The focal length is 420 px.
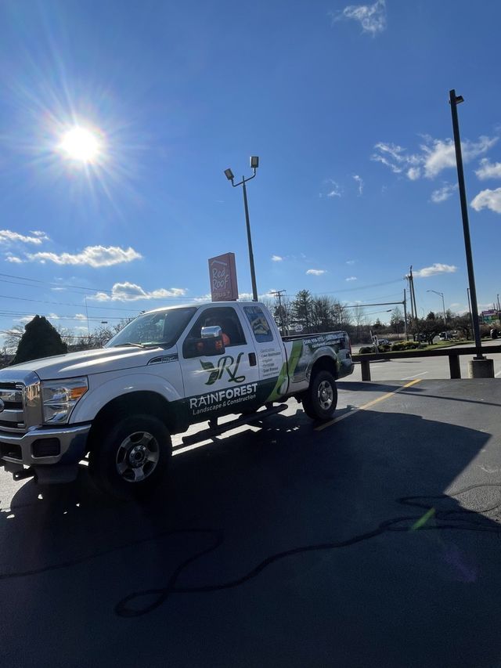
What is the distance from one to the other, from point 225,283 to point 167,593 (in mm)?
17020

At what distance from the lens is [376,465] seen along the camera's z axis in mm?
4965

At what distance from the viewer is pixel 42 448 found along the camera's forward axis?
391 cm

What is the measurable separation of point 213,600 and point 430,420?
5.42 metres

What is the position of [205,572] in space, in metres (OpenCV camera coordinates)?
(-0.32, 1.68, 2.99)

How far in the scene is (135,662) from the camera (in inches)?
86.4

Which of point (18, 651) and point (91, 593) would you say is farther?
point (91, 593)

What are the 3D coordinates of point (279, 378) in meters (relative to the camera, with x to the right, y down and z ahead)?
(0.43, 0.67, 6.36)

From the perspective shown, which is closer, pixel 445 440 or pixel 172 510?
pixel 172 510

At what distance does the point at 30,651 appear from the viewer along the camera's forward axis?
7.71ft

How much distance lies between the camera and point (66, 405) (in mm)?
3982

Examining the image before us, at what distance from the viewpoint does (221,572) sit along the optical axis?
9.72ft

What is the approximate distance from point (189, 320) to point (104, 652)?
360 cm

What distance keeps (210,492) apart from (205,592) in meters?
1.79

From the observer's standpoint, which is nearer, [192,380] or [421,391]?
[192,380]

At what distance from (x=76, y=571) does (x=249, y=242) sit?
15.5m

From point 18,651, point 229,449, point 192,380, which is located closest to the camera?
point 18,651

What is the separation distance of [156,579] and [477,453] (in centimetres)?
408

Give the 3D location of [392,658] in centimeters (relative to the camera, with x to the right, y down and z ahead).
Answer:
(71, 161, 210)

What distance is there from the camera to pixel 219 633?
2.36m

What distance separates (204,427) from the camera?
26.9 feet

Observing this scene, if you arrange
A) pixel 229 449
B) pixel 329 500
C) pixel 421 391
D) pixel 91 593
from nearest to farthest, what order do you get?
pixel 91 593 < pixel 329 500 < pixel 229 449 < pixel 421 391

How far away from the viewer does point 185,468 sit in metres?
5.52
